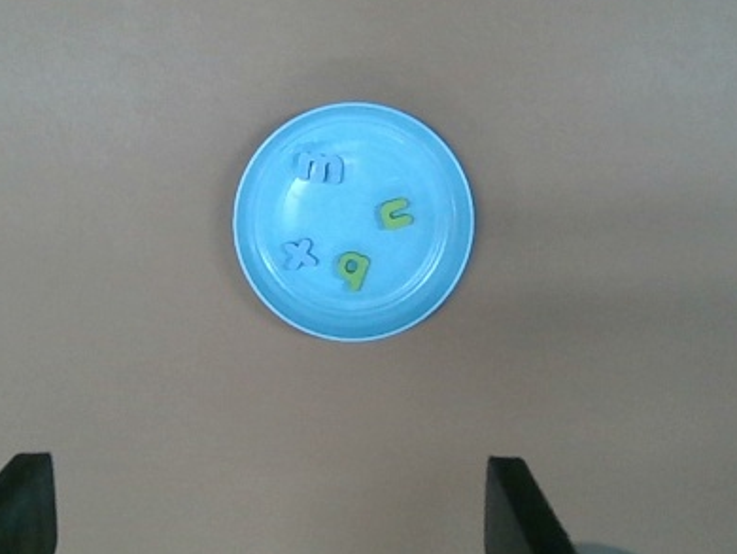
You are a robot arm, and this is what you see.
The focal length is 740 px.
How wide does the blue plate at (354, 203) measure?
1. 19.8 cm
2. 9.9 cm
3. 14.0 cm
1. 19.8 cm
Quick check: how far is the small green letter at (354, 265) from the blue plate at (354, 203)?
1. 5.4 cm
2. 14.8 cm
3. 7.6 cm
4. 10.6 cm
1. 5.4 cm
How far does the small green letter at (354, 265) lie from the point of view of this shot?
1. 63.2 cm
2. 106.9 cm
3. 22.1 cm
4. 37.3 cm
1. 63.2 cm
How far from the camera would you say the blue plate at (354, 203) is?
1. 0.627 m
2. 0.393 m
1. 0.627 m
